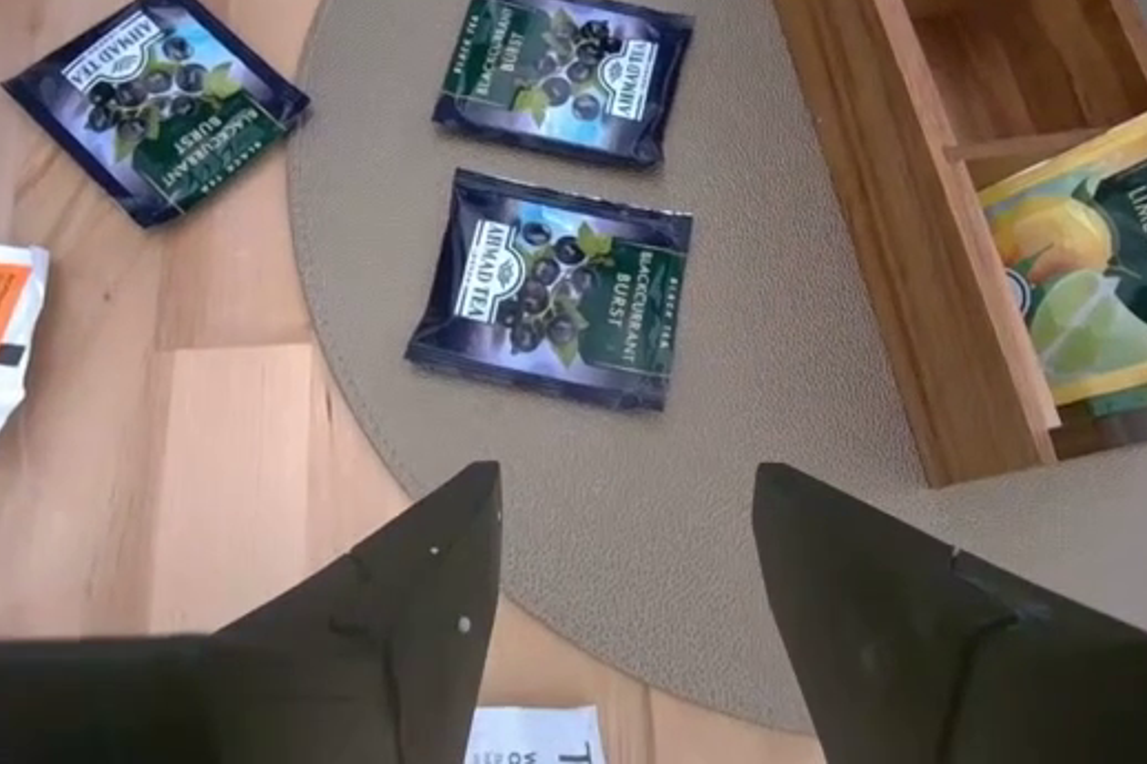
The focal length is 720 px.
direction to move the yellow-green tea packet near (1119,231) to reach the dark Blackcurrant Burst tea packet near (554,302), left or right: left
Carrying the dark Blackcurrant Burst tea packet near (554,302) to the wooden tray near (970,65) means a horizontal move to the right in the frame.
In image terms, the vertical direction the wooden tray near (970,65) must move to reach the dark Blackcurrant Burst tea packet near (554,302) is down.
Sliding the yellow-green tea packet near (1119,231) over to the wooden tray near (970,65) would move it in the image in this vertical direction: up.
